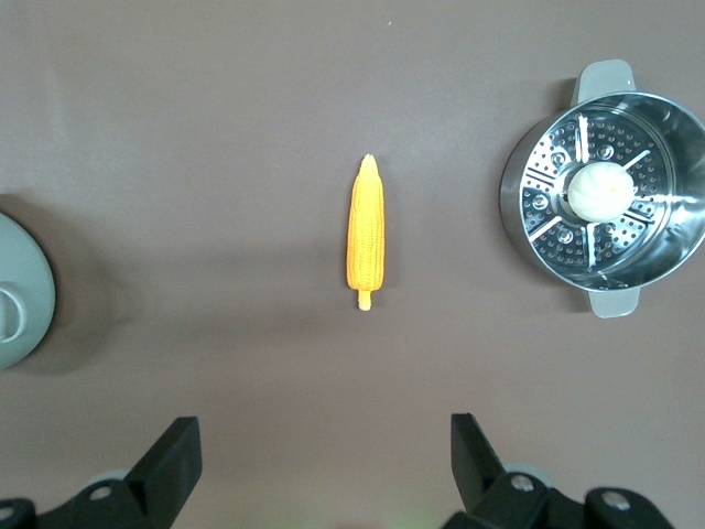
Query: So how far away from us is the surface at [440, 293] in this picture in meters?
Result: 0.611 m.
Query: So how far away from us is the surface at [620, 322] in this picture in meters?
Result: 0.611 m.
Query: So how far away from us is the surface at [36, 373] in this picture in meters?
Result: 0.649 m.
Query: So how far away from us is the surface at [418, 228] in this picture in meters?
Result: 0.595 m.
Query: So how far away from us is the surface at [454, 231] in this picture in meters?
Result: 0.595 m.
